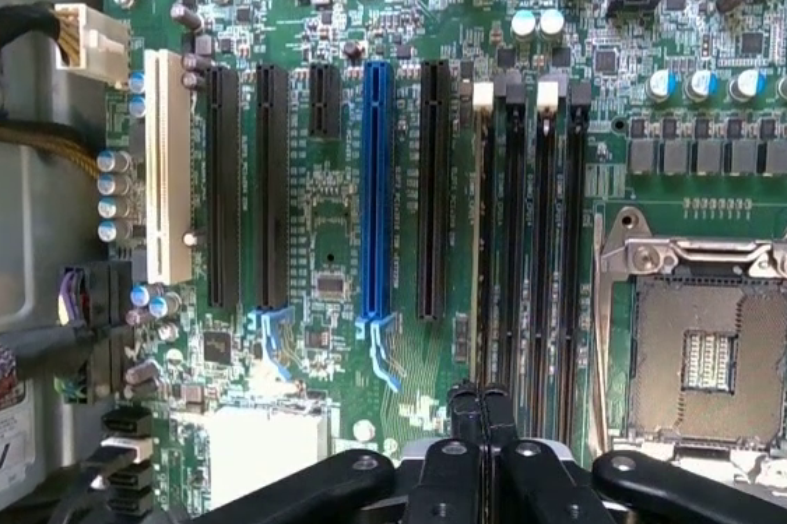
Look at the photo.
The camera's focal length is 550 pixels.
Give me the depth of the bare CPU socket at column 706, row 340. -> The bare CPU socket at column 706, row 340 lies at roughly 18.5 centimeters from the camera.
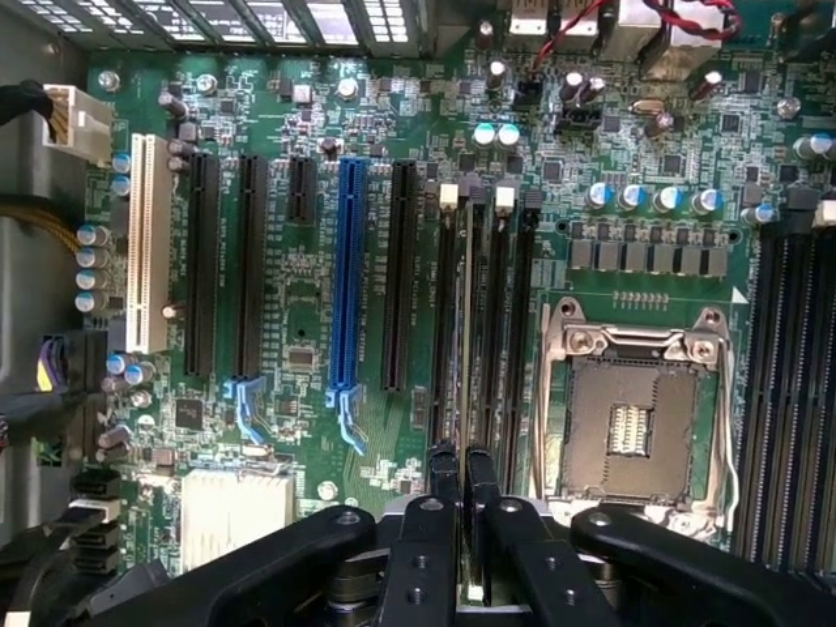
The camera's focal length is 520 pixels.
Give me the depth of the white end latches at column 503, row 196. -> The white end latches at column 503, row 196 lies at roughly 18.6 centimeters from the camera.
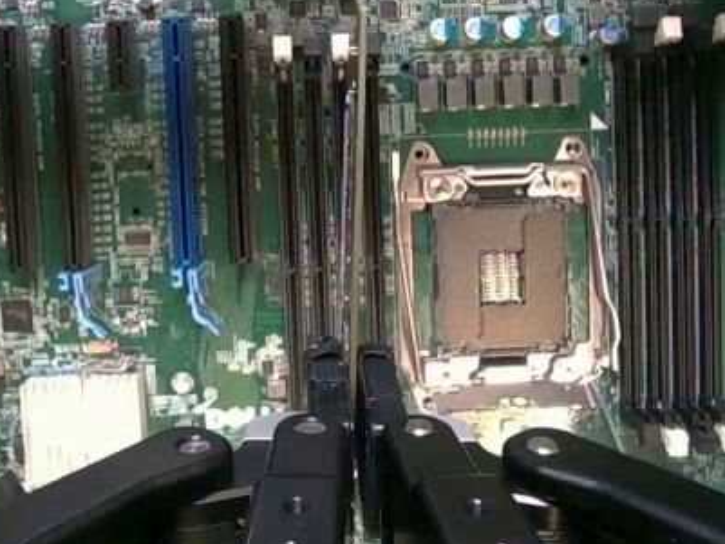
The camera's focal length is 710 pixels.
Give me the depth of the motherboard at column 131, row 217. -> The motherboard at column 131, row 217 lies at roughly 26.7 centimeters from the camera.
